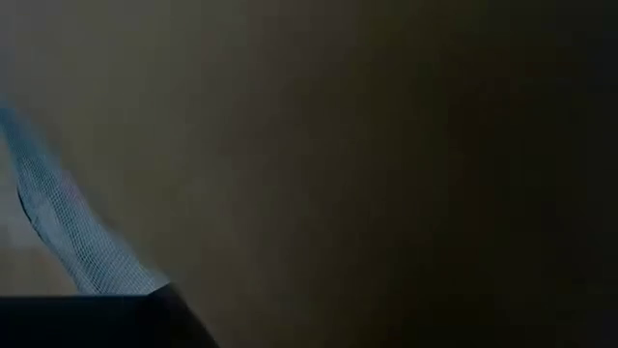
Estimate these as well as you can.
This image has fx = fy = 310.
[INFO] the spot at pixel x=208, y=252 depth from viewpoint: 7.9 inches
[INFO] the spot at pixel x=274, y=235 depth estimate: 7.2 inches
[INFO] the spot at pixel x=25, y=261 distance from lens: 11.6 inches
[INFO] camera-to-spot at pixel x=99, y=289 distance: 9.4 inches
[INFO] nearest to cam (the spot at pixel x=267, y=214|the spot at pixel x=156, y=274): the spot at pixel x=267, y=214
